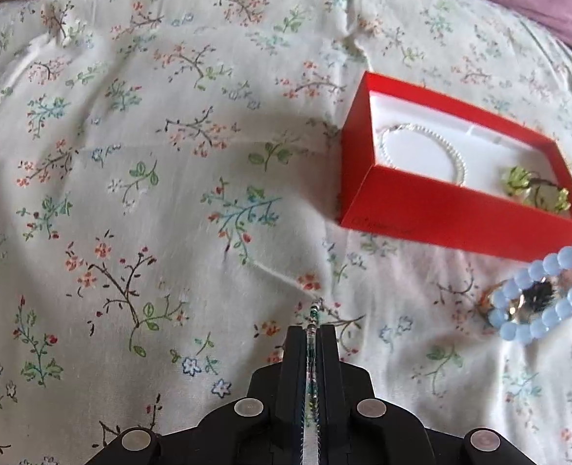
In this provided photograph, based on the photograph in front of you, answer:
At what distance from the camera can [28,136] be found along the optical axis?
23.2 cm

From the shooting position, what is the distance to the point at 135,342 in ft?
0.52

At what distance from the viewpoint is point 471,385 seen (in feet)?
0.57

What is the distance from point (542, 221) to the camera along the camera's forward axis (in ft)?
0.60

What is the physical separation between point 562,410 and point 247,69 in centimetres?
35.4

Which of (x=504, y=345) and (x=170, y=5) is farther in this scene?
(x=170, y=5)

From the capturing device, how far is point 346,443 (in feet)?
0.21

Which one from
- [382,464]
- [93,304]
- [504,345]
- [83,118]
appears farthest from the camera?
[83,118]

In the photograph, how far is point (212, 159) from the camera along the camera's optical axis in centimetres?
22.0

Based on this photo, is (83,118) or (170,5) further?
(170,5)

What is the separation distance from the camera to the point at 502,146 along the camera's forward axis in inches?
9.27

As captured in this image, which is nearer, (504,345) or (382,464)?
(382,464)

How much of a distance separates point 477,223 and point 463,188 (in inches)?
1.38

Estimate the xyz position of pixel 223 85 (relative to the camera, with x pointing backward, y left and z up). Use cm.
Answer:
(-26.1, 5.0, 11.5)

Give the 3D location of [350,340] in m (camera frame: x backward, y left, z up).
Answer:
(-0.176, -0.033, -0.056)

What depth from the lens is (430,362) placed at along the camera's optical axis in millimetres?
179

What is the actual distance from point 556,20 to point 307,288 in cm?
78.5

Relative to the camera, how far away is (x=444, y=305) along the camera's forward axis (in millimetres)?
198

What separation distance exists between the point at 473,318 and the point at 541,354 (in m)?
0.07

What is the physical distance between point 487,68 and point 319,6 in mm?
214

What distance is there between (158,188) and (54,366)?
4.75 inches

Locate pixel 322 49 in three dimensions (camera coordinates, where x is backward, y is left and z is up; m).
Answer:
(-0.308, -0.032, 0.175)

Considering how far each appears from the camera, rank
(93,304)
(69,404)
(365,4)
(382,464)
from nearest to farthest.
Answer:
(382,464) → (69,404) → (93,304) → (365,4)
